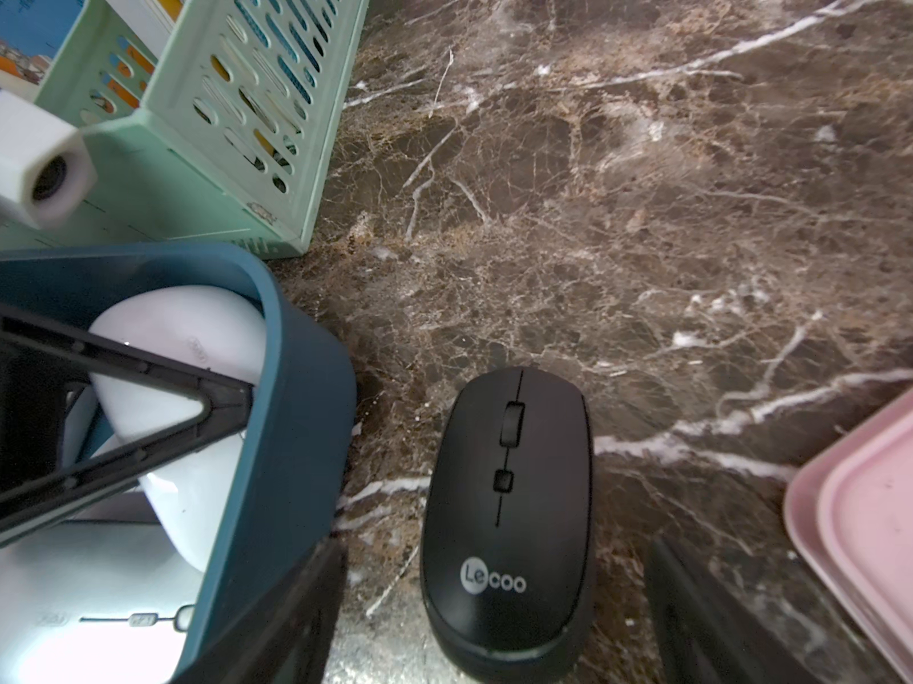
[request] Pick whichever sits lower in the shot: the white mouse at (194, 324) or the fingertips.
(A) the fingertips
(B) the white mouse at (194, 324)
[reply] (A) the fingertips
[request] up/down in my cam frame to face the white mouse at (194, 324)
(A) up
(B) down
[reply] (A) up
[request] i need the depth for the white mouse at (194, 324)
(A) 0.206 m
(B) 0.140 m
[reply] (B) 0.140 m
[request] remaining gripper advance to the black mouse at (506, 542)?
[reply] 0.018 m
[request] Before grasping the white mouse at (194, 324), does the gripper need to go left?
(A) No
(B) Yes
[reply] (B) Yes
